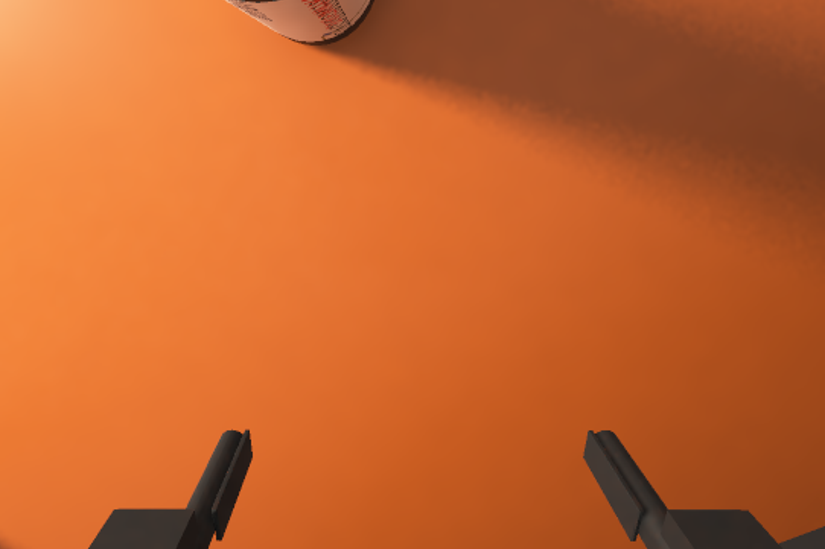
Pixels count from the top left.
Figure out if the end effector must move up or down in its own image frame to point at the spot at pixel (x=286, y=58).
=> up
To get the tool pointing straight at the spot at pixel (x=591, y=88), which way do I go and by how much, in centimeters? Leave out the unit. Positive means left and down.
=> -9.5, -10.2
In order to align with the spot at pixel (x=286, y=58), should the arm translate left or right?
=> left
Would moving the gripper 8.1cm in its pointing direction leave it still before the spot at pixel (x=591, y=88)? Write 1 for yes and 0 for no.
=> 1
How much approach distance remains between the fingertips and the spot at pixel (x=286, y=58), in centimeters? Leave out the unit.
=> 13.7
